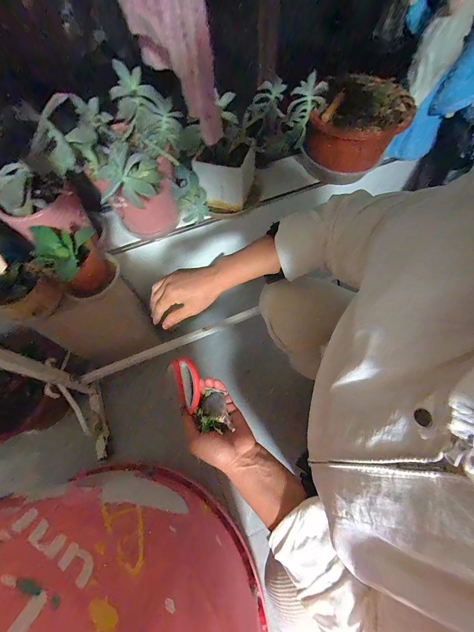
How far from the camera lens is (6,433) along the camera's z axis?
2.032 ft

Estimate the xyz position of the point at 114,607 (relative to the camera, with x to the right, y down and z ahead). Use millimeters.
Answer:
(-126, 300, 257)

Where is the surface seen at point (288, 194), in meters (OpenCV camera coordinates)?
(0.139, -0.331, 0.682)

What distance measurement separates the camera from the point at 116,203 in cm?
54.1

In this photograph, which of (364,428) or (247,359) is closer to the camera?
(364,428)

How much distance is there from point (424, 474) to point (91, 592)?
0.34m

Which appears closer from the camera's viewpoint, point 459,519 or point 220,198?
point 459,519

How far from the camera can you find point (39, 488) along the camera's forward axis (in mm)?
719

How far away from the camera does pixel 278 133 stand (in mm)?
604

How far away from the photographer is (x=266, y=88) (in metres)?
0.53

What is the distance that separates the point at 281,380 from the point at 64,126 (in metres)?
0.79

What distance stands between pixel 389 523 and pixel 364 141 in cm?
68.1

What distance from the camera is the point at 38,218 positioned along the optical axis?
48.3 cm

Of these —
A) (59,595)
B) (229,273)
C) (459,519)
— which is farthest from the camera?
(229,273)

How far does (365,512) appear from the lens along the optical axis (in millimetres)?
190

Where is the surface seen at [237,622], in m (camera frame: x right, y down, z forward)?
(0.001, 0.457, 0.372)

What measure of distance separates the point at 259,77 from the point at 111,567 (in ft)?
2.78

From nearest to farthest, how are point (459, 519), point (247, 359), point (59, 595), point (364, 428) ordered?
point (459, 519)
point (364, 428)
point (59, 595)
point (247, 359)

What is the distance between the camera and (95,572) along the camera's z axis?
0.927 feet

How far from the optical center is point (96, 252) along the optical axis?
20.65 inches

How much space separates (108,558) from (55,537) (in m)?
0.07

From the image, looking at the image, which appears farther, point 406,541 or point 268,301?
point 268,301

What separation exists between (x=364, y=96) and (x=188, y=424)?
2.494 feet
